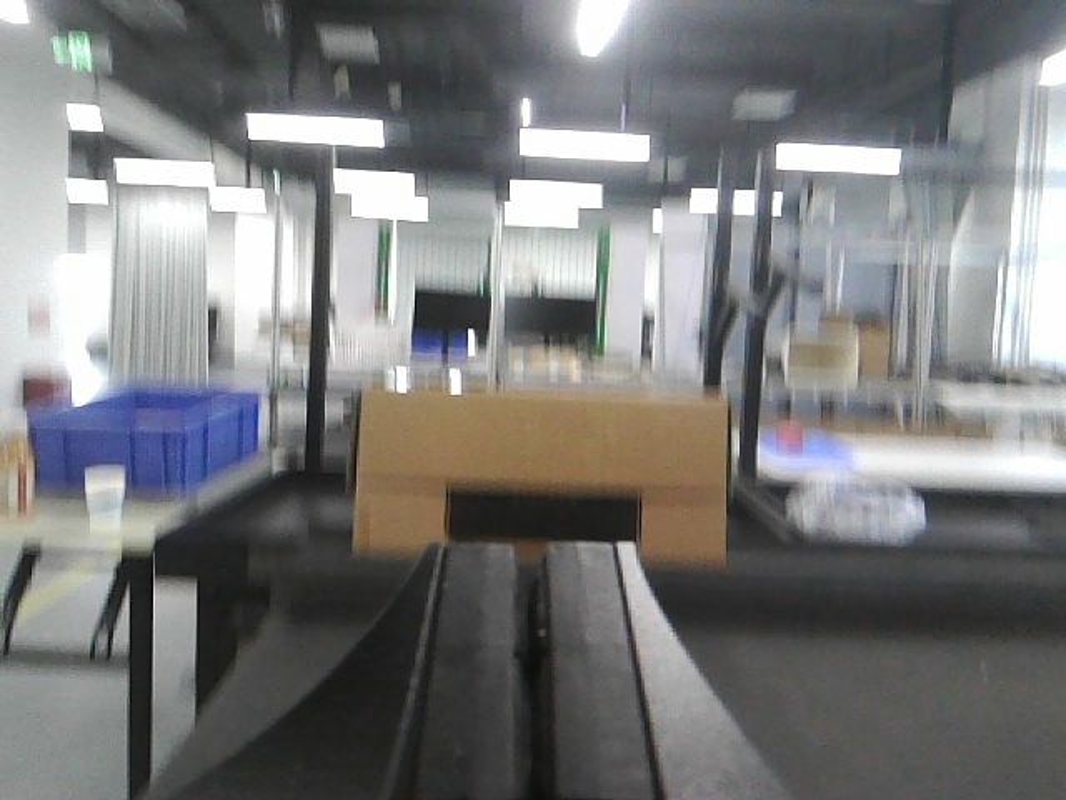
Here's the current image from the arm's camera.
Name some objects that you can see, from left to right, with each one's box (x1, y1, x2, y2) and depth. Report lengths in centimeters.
white paper cup: [85, 465, 127, 530], 156.8 cm
brown cardboard box: [355, 392, 728, 565], 102.6 cm
clear plastic bag: [786, 473, 926, 545], 120.0 cm

